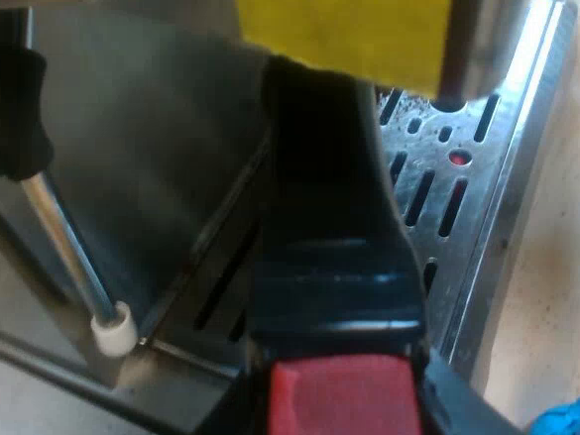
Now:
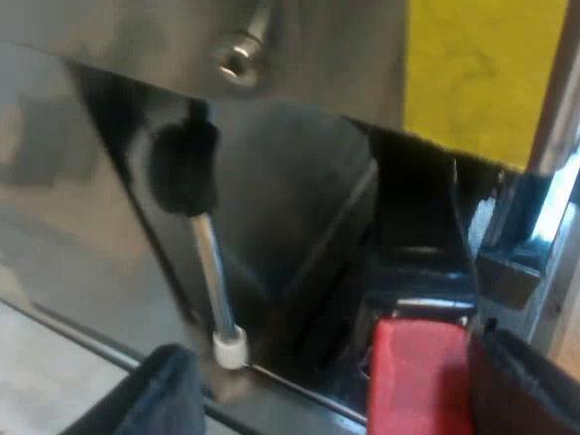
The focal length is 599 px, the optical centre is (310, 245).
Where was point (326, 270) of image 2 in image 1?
[238, 219]
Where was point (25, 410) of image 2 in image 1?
out of view
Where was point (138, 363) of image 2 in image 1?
[15, 351]
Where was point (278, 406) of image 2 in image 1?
[186, 389]
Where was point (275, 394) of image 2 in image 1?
[181, 375]
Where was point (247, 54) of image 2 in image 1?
out of view
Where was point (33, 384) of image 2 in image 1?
out of view
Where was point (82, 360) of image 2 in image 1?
out of view
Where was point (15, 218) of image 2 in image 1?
out of view
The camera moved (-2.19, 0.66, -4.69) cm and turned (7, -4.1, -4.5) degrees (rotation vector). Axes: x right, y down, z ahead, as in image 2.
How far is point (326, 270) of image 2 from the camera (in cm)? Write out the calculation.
In image 1: (238, 219)
Lens distortion: small
Without the rotation = (238, 219) rotated by (-7, 4.1, 4.5) degrees = (280, 288)
Parallax in x = 280 - 326 = -46 px
Pixels from centre = 280 - 310 = -30 px
Depth = (focal length * move right - pixels from centre * move ahead) / parallax = (599 * (-2.19) - (-30) * (-4.69)) / (-46) = (-1311.81 - 140.7) / (-46) = -1452.51 / (-46) = 31.6 cm
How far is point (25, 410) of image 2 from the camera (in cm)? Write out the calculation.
In image 1: out of view, so can't triangulate
Estimated depth ≈ 27.8 cm
